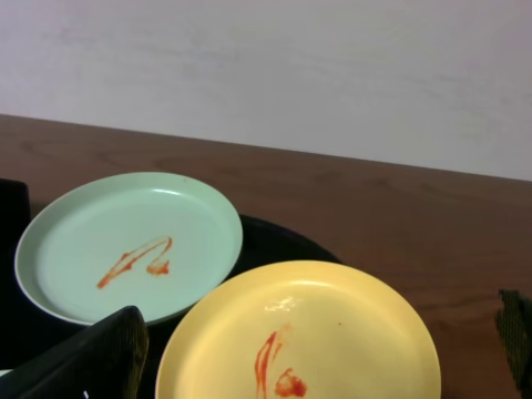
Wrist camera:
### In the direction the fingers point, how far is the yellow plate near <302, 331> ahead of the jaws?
~14.2 cm

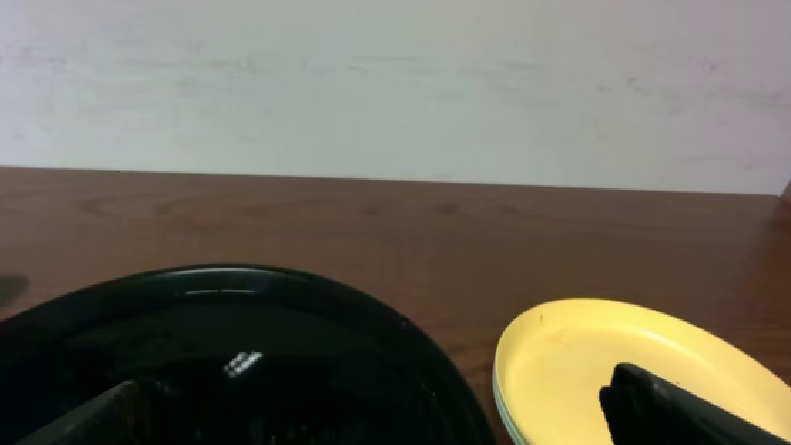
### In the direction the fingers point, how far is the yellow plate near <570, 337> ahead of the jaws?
~21.4 cm

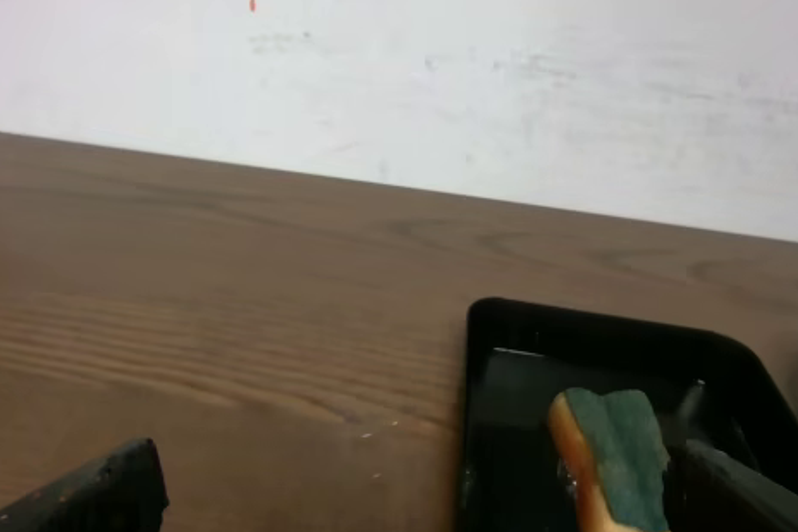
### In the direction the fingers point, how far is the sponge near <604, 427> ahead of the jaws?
~15.7 cm

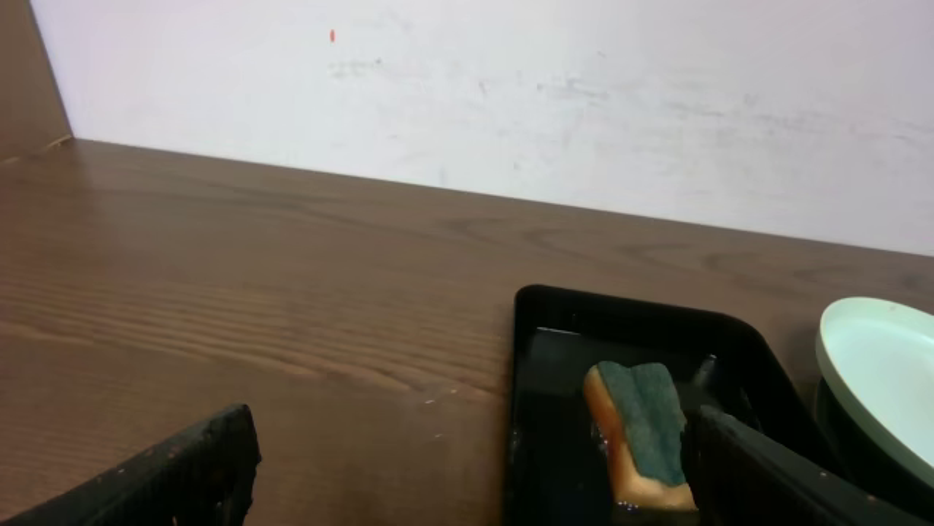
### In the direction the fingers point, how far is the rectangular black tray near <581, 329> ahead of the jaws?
~24.8 cm

